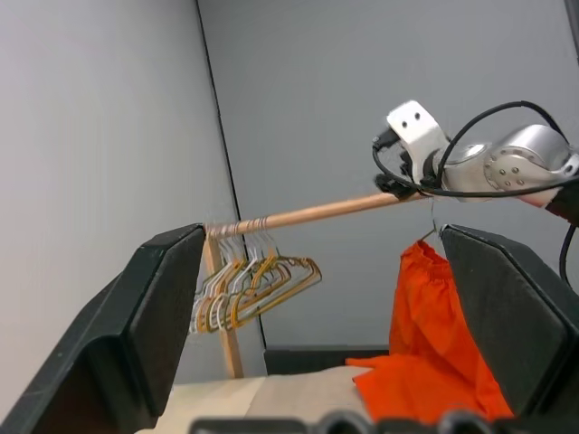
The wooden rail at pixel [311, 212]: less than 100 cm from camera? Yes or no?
yes
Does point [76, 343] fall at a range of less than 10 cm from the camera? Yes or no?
yes
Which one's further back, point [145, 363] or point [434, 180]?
Point [434, 180] is the farther one.
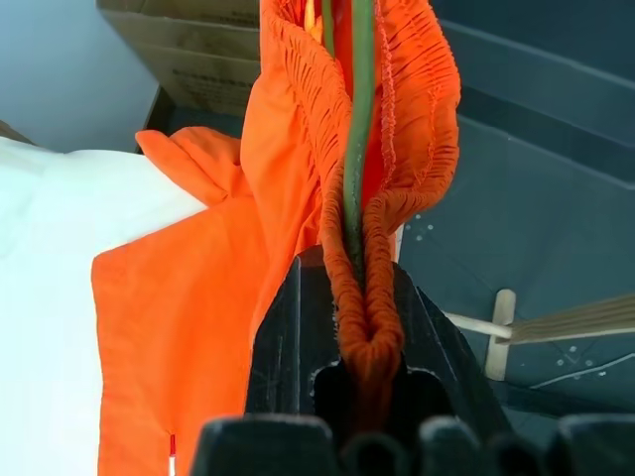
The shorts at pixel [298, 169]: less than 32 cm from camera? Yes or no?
yes
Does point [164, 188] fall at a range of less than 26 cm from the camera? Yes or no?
no
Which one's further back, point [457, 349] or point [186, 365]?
Point [186, 365] is the farther one.
